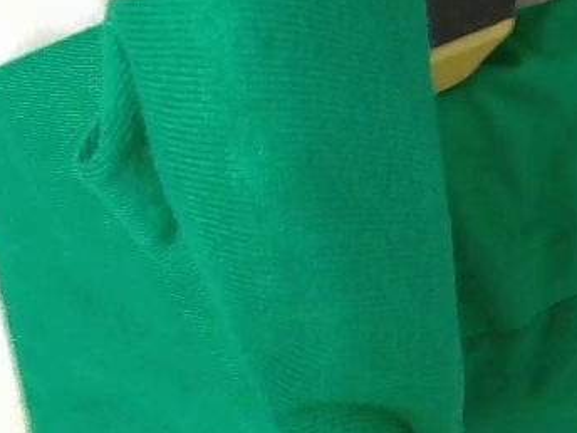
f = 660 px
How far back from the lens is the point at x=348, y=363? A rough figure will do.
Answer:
The point at x=348, y=363 lies at roughly 7 cm from the camera.
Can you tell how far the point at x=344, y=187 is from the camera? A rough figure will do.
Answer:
The point at x=344, y=187 sits 6 cm from the camera.
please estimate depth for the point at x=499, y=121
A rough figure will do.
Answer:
From where the picture was taken, the point at x=499, y=121 is about 21 cm away.
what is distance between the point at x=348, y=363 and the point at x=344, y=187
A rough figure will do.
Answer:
As the crow flies, the point at x=348, y=363 to the point at x=344, y=187 is 2 cm.
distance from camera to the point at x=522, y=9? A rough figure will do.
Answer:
The z-distance from the camera to the point at x=522, y=9 is 21 cm.
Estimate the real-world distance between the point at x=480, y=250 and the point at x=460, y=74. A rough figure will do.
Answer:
The distance from the point at x=480, y=250 to the point at x=460, y=74 is 6 cm.
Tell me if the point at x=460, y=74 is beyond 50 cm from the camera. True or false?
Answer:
false
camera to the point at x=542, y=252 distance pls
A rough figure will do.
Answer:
The image puts the point at x=542, y=252 at a depth of 22 cm.
